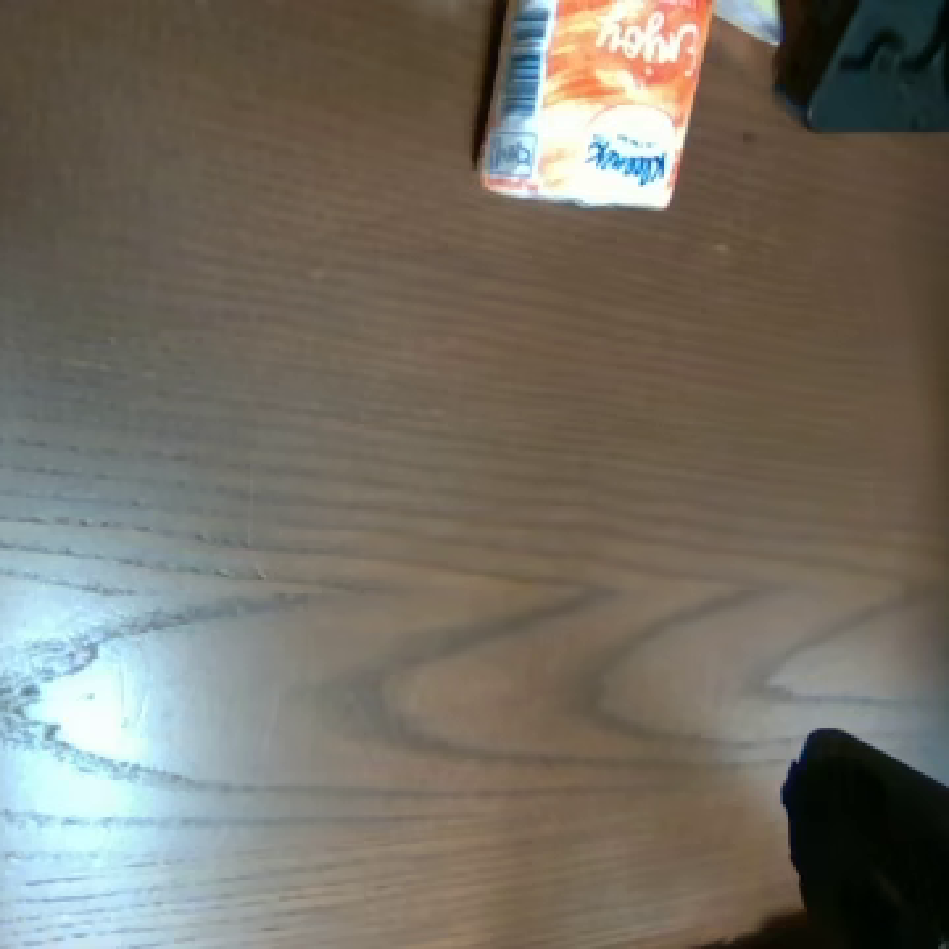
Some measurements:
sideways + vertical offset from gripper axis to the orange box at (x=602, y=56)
Correction is 61 mm to the right and 73 mm up.
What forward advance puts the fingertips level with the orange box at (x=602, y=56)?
I'd say 175 mm.
